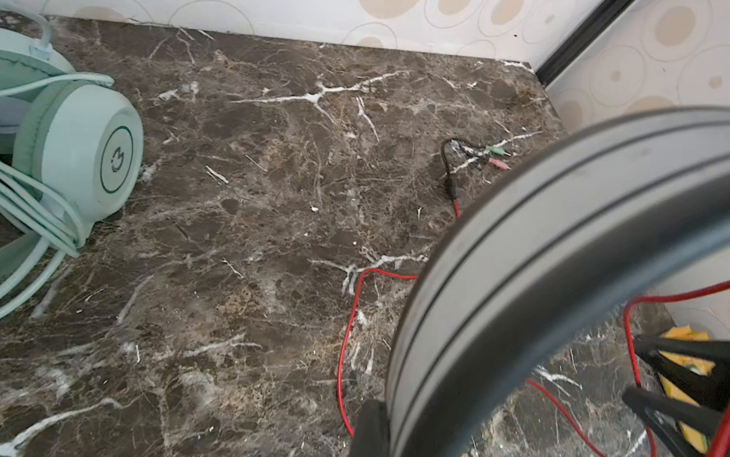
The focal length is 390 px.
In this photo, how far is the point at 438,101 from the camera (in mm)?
590

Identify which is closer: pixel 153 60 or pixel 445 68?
pixel 153 60

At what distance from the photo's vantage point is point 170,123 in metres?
0.41

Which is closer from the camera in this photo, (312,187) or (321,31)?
(312,187)

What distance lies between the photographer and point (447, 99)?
0.60 metres

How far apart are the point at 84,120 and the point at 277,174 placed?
0.596ft

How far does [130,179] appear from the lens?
35.5 centimetres

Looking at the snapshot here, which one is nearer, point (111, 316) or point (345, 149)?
point (111, 316)

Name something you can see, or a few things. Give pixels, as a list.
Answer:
- silver headband [566, 190]

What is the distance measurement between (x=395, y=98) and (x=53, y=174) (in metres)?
0.40

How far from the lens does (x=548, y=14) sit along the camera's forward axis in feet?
2.11

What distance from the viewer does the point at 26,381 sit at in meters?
0.30

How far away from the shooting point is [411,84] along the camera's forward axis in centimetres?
57.9

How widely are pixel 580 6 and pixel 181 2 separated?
649 millimetres

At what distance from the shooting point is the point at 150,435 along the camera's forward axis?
311 mm

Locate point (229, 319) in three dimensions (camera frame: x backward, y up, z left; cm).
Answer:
(-36.1, -7.4, 11.8)

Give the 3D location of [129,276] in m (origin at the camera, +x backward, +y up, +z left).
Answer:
(-0.345, -0.036, 0.196)

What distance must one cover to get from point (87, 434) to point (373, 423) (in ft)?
1.01
